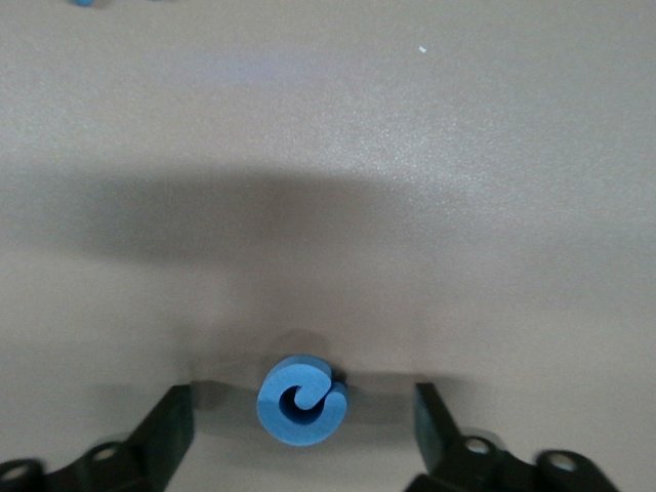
- In this picture, how far from the camera is the blue curled letter at [298, 400]? Use inches. Number only.
= 5.6
- Would you say the spot at [440, 425] sits under 6.4 inches away from the camera? Answer yes or no.
= Yes.
- What's the depth of the spot at [232, 99] in this frame? Use inches. Number only.
= 5.2
- Work out how far the spot at [385, 80] is from the camera's viewpoint. Use inches. Number only.
= 5.2
- Find the real distance, not the image one, between the spot at [118, 262] and the blue curled letter at [298, 400]. Use inches. Number only.
= 3.2
- What's the camera depth reading for the spot at [465, 212]? Use inches. Number only.
= 5.5
